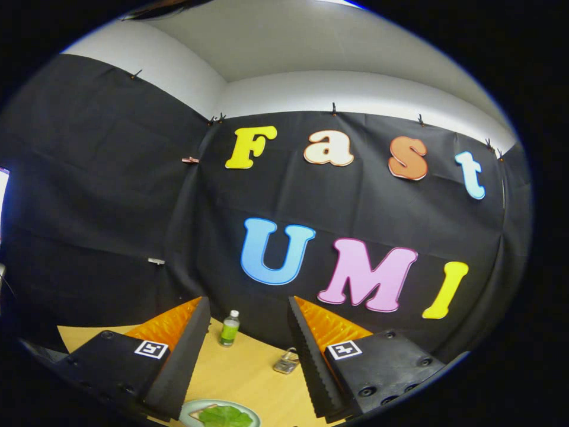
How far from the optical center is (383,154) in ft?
2.467

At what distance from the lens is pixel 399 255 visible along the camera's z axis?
24.93 inches

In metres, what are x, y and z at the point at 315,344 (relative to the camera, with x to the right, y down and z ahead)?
(0.020, 0.078, 0.080)

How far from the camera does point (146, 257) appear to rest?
0.828m

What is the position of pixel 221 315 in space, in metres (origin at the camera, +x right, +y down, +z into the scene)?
(-0.294, 0.588, 0.808)

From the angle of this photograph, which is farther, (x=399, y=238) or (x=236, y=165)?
(x=236, y=165)

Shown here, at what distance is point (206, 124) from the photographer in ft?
3.813

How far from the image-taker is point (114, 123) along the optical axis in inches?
22.01

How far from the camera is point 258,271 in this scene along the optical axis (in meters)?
0.805

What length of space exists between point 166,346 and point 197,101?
1.744 metres

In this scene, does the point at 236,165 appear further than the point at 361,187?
Yes

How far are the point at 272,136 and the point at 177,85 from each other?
0.981 m

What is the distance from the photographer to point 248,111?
124.7 centimetres

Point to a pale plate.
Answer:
(186, 410)

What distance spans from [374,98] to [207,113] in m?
1.301

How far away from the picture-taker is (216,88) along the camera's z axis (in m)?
1.384

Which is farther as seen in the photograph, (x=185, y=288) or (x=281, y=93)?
(x=281, y=93)

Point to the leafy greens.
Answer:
[226, 417]

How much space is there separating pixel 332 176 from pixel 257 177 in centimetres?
36.5
